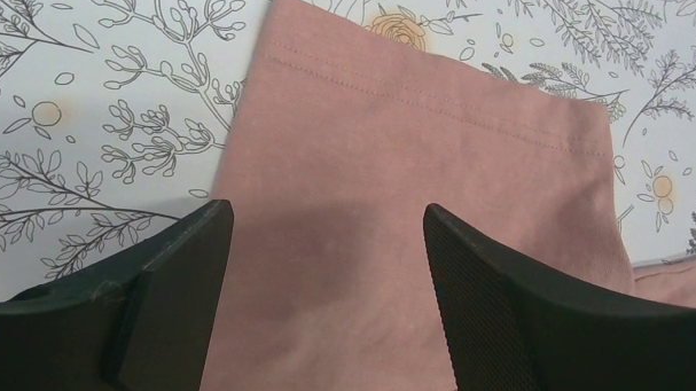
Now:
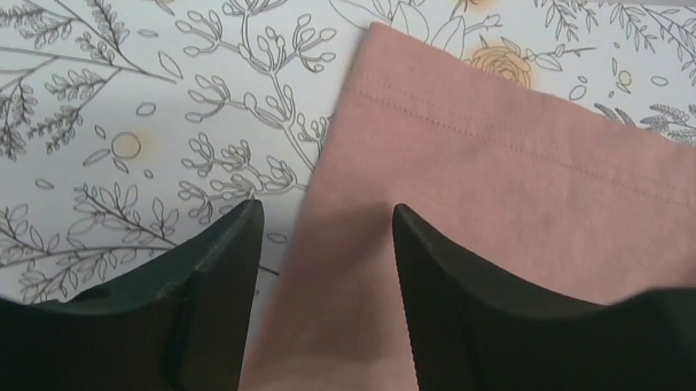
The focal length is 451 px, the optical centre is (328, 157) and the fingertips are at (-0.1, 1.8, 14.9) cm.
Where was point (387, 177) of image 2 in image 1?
[297, 133]
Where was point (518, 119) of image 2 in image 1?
[414, 78]
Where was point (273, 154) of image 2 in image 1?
[191, 116]
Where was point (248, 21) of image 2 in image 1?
out of view
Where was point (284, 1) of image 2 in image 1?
out of view
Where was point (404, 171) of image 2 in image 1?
[312, 127]
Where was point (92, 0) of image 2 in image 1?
out of view
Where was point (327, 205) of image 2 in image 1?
[243, 161]
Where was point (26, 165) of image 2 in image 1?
out of view
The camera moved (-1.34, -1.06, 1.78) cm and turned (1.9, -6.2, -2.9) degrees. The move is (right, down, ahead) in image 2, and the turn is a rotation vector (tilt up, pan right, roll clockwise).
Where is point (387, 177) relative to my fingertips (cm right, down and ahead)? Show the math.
In image 1: (297, 133)
Lens distortion: small
Corrected for the turn = (297, 133) rotated by (-1.9, 6.2, 2.9) degrees = (347, 148)
Parallax in x = 347 - 387 = -40 px
Pixels from centre = 347 - 328 = 19 px
Depth = (focal length · move right - pixels from centre · move ahead) / parallax = (451 · (-1.34) - 19 · 1.78) / (-40) = (-604.34 - 33.82) / (-40) = -638.16 / (-40) = 16.0 cm
Right of the camera = (x - centre x) · depth / focal length = (387 - 328) · 16.0 / 451 = 2.1 cm
Down from the camera = (y - centre y) · depth / focal length = (177 - 157) · 16.0 / 451 = 0.7 cm
Offset = (right, down, depth) - fingertips = (2.1, 0.7, 16.0) - (-0.1, 1.8, 14.9) = (2.2, -1.1, 1.1) cm
Would the fingertips close on that exact spot? maybe
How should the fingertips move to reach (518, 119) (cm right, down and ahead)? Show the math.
In image 1: (414, 78)
Lens distortion: small
Corrected for the turn = (414, 78) rotated by (-1.9, 6.2, 2.9) degrees = (469, 97)
Parallax in x = 469 - 518 = -49 px
Pixels from centre = 469 - 328 = 141 px
Depth = (focal length · move right - pixels from centre · move ahead) / parallax = (451 · (-1.34) - 141 · 1.78) / (-49) = (-604.34 - 250.98) / (-49) = -855.32 / (-49) = 17.5 cm
Right of the camera = (x - centre x) · depth / focal length = (518 - 328) · 17.5 / 451 = 7.4 cm
Down from the camera = (y - centre y) · depth / focal length = (119 - 157) · 17.5 / 451 = -1.5 cm
Offset = (right, down, depth) - fingertips = (7.4, -1.5, 17.5) - (-0.1, 1.8, 14.9) = (7.5, -3.3, 2.6) cm
Would the fingertips close on that exact spot? no
